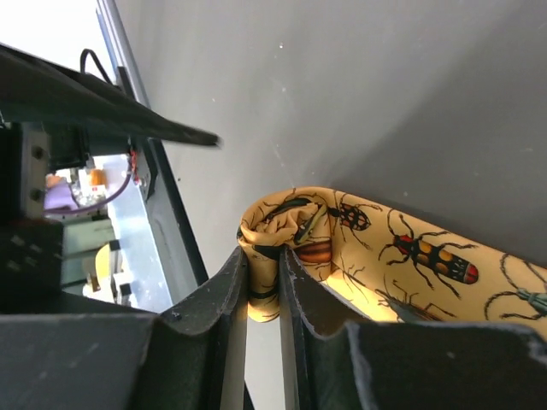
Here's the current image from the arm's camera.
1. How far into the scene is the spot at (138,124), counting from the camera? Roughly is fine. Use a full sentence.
The image puts the spot at (138,124) at a depth of 5 inches.
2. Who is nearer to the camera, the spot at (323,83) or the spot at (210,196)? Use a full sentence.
From the camera's viewpoint, the closer of the spot at (323,83) and the spot at (210,196) is the spot at (323,83).
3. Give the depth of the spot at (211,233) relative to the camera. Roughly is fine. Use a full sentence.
Measured from the camera, the spot at (211,233) is 12 inches away.
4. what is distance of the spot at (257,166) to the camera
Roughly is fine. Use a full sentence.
Looking through the camera, the spot at (257,166) is about 8 inches away.
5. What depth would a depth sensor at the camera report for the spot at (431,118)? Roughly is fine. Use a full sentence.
From the lens, the spot at (431,118) is about 4 inches away.
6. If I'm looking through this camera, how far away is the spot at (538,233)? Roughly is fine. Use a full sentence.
In camera coordinates, the spot at (538,233) has a depth of 3 inches.
